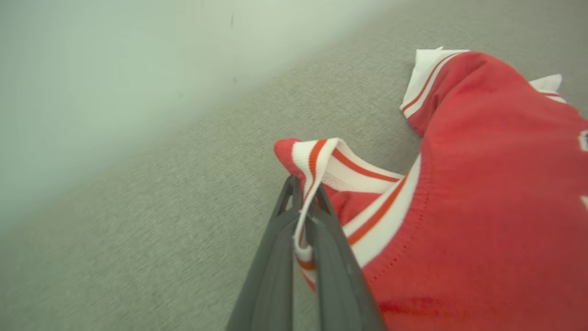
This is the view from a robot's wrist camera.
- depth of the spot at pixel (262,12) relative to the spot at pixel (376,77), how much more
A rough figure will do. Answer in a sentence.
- The spot at pixel (262,12) sits 10 centimeters further back.
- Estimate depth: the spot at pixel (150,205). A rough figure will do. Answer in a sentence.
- The spot at pixel (150,205) sits about 17 centimeters away.
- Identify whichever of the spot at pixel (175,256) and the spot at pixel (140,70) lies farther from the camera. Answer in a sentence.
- My answer is the spot at pixel (140,70).
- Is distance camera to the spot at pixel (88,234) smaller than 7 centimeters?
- no
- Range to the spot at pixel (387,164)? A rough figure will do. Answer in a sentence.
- Its depth is about 18 centimeters.
